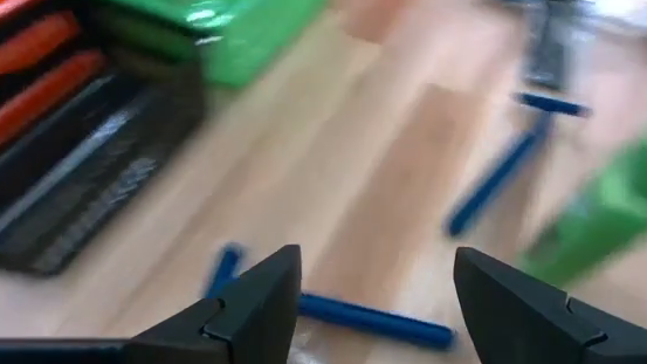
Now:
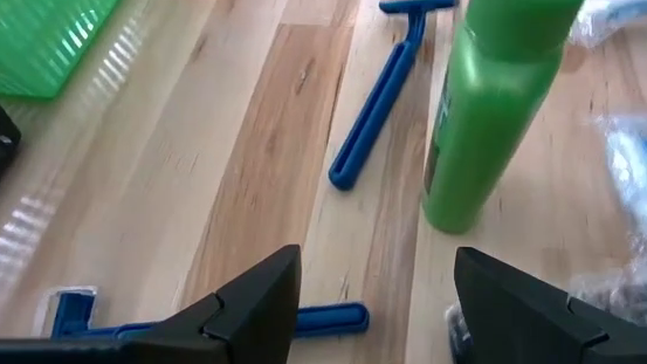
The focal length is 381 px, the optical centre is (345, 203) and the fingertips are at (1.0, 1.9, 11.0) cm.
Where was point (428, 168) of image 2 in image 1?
[533, 244]
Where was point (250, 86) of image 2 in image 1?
[394, 126]
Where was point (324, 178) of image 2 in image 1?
[438, 223]
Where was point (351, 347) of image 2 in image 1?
[434, 359]
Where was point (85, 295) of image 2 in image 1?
[237, 255]
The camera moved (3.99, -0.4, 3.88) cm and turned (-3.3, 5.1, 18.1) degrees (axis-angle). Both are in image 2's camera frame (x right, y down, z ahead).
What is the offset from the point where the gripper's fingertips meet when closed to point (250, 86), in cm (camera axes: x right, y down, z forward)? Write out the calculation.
In image 1: (394, 126)
Lens distortion: small
Without the rotation = (394, 126) rotated by (3.3, -5.1, -18.1) degrees = (331, 97)
Shift in x = 331 - 250 = 81 px
Pixels from centre = 331 - 345 = -14 px
Depth = (focal length * move right - pixels from centre * move ahead) / shift = (381 * 3.99 - (-14) * 3.88) / 81 = (1520.19 - (-54.32)) / 81 = 1574.51 / 81 = 19.4 cm
Right of the camera = (x - centre x) * depth / focal length = (250 - 345) * 19.4 / 381 = -4.8 cm
Down from the camera = (y - centre y) * depth / focal length = (86 - 203) * 19.4 / 381 = -6.0 cm
Offset = (right, down, depth) - fingertips = (-4.8, -6.0, 19.4) - (1.0, 1.9, 11.0) = (-5.8, -7.9, 8.4) cm
Is that point where the fingertips would close? no
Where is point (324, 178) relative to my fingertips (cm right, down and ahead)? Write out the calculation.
In image 1: (438, 223)
Lens distortion: small
Without the rotation = (438, 223) rotated by (3.3, -5.1, -18.1) degrees = (401, 177)
Shift in x = 401 - 324 = 77 px
Pixels from centre = 401 - 345 = 56 px
Depth = (focal length * move right - pixels from centre * move ahead) / shift = (381 * 3.99 - 56 * 3.88) / 77 = (1520.19 - 217.28) / 77 = 1302.91 / 77 = 16.9 cm
Right of the camera = (x - centre x) * depth / focal length = (324 - 345) * 16.9 / 381 = -0.9 cm
Down from the camera = (y - centre y) * depth / focal length = (178 - 203) * 16.9 / 381 = -1.1 cm
Offset = (right, down, depth) - fingertips = (-0.9, -1.1, 16.9) - (1.0, 1.9, 11.0) = (-1.9, -3.0, 5.9) cm
Is that point where the fingertips would close? no
